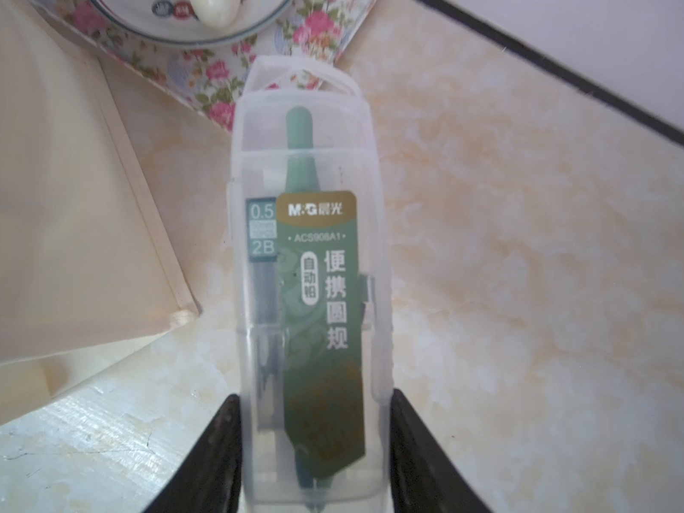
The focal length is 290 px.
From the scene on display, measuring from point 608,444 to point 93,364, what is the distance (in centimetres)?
40.1

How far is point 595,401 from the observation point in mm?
256

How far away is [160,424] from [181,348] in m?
0.051

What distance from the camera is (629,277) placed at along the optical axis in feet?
0.908

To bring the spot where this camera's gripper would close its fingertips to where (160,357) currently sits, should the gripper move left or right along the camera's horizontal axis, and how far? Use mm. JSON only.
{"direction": "left", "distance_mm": 129}

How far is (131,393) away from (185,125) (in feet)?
0.659

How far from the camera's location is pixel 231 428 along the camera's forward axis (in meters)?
0.079

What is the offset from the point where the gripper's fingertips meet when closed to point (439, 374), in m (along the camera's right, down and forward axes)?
(0.084, 0.039, 0.142)

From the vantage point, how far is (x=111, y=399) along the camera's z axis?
0.198 metres

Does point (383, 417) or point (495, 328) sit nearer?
point (383, 417)

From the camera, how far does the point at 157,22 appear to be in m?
0.224

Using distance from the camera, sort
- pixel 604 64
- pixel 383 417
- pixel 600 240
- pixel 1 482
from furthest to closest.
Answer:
1. pixel 604 64
2. pixel 600 240
3. pixel 1 482
4. pixel 383 417

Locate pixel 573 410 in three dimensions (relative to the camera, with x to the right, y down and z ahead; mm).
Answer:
(183, 114, 252)

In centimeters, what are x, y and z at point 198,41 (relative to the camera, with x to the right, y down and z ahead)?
(-11.6, -16.1, 21.5)

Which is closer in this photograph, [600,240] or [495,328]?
[495,328]

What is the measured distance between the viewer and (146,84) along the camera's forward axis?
0.745 ft

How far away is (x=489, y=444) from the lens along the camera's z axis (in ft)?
0.781

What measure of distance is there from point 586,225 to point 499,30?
0.660 feet

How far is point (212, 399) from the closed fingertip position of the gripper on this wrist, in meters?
0.153

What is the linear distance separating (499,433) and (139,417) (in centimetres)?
27.3

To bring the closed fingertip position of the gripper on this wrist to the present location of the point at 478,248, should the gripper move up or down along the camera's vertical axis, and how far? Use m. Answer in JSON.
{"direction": "up", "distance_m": 0.055}

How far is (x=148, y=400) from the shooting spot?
0.202 metres

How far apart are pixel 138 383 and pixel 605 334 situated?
0.376m

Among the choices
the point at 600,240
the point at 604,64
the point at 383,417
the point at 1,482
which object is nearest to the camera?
the point at 383,417

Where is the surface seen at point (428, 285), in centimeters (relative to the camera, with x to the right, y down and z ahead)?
(7.0, 2.2, 24.6)

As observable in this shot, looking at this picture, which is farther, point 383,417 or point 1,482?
point 1,482

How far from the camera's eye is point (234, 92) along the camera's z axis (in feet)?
0.775
